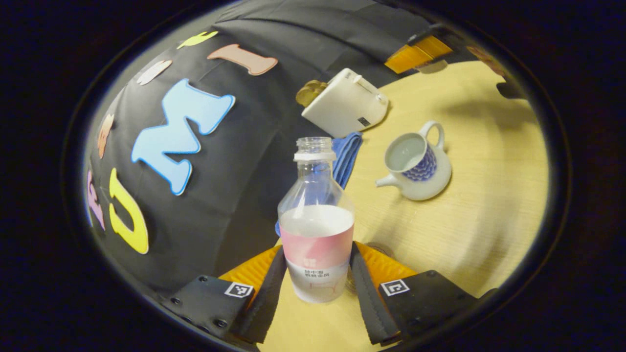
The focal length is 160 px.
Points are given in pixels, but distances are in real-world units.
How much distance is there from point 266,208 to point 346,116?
380 millimetres

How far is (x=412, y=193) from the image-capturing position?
0.538 ft

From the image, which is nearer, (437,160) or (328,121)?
(437,160)

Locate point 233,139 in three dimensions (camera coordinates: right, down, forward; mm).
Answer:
(-238, -137, 405)

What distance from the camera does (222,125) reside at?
386 millimetres

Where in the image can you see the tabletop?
(489, 206)

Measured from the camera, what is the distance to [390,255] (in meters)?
0.169

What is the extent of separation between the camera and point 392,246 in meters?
0.177

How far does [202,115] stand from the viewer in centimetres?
35.6

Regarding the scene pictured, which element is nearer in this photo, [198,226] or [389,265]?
[389,265]

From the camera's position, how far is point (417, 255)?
141 millimetres

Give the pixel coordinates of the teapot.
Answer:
(414, 163)

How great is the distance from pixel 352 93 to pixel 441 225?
331 millimetres

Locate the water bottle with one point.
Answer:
(316, 230)

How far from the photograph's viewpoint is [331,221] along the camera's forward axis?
0.101m

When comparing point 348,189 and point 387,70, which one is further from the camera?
point 387,70

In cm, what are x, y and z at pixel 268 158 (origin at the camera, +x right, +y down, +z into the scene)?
(-13.4, -7.5, 44.9)

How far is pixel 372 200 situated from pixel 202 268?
0.653 metres

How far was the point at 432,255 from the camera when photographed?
0.406 ft
